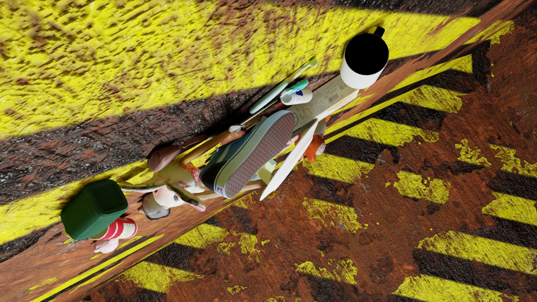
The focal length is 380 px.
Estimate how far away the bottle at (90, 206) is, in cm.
62.5
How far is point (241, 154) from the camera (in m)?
0.722
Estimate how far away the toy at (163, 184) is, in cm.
73.5
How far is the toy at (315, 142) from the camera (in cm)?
122.8
